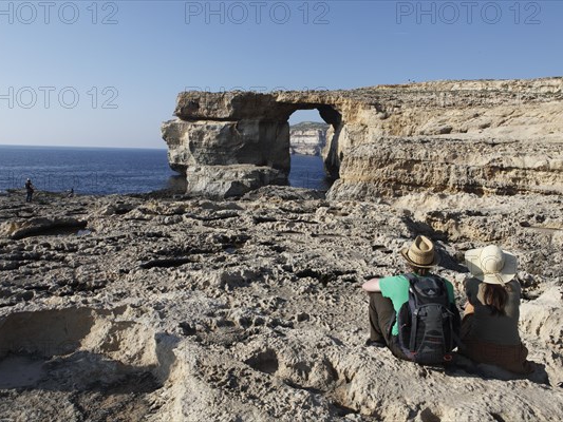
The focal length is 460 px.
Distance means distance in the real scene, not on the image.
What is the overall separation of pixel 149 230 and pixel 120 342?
5.79m

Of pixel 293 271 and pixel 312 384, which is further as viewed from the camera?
pixel 293 271

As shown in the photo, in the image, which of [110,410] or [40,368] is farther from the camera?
[40,368]

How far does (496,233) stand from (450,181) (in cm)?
851

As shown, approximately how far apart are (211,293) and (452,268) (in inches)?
194

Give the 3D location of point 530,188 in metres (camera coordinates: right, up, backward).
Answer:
(9.70, 0.88, -17.59)

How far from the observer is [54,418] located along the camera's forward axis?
3864 mm

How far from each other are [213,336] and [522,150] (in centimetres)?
1752

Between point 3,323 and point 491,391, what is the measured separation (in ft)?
16.6

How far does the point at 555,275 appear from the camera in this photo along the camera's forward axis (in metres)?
9.03

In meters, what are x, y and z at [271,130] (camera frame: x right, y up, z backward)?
(-0.90, 7.74, -43.67)

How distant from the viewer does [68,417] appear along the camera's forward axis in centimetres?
389

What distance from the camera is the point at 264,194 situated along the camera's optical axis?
2295 centimetres

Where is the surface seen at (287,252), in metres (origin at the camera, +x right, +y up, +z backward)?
(0.12, -0.80, -8.76)

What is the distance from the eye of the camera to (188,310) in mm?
5537

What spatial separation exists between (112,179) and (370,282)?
65811mm

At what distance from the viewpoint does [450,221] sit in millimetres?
12221

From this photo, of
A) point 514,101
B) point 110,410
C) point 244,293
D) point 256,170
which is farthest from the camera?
point 256,170

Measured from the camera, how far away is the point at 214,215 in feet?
40.0

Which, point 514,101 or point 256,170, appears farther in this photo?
point 256,170

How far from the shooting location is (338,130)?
160ft

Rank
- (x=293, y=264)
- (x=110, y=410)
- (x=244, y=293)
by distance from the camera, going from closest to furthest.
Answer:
(x=110, y=410), (x=244, y=293), (x=293, y=264)

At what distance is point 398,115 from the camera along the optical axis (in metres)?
30.5
